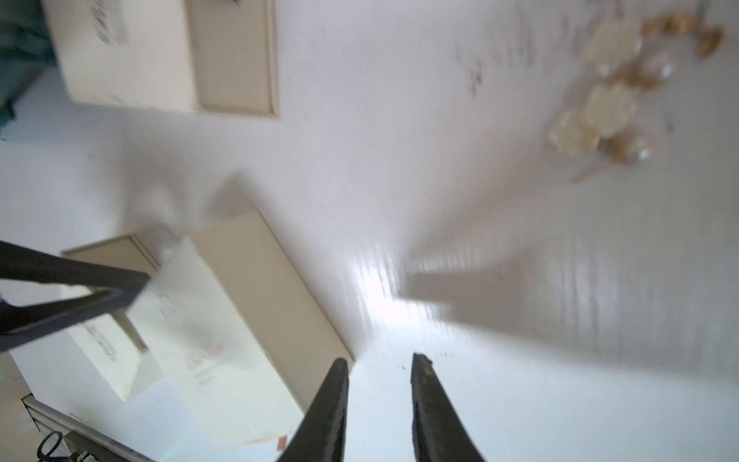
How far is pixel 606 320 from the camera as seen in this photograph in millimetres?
85

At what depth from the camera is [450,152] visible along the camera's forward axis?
0.09 m

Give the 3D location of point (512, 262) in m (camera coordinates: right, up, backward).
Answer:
(0.050, -0.011, -0.091)

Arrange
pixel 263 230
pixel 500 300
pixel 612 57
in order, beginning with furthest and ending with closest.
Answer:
pixel 263 230, pixel 500 300, pixel 612 57

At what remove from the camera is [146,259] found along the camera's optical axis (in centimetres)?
17.1

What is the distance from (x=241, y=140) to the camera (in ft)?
0.38

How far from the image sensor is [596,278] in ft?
0.27

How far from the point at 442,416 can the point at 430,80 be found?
92 mm

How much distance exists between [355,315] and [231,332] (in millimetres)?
54

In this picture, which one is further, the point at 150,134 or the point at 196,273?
the point at 150,134

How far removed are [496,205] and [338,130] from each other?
0.06 metres

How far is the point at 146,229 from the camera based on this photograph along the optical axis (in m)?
0.16

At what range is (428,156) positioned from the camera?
0.09 metres

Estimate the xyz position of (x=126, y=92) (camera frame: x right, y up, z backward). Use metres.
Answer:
(-0.087, 0.045, -0.092)

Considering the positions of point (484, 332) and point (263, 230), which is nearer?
point (484, 332)

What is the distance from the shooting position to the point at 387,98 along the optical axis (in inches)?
3.53

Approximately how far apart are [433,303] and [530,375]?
0.04 m
